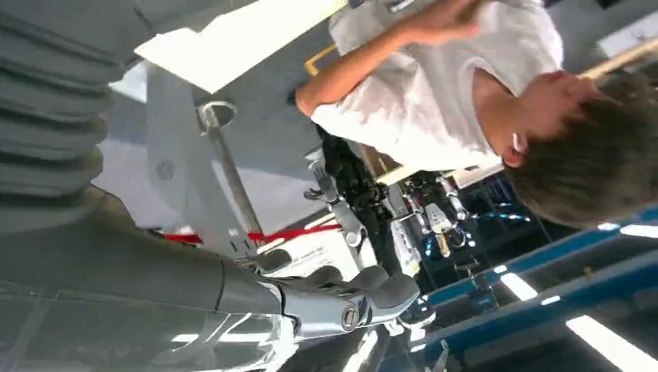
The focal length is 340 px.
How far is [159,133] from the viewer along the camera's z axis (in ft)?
4.653

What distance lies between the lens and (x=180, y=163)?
53.80 inches

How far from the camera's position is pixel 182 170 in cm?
135.9
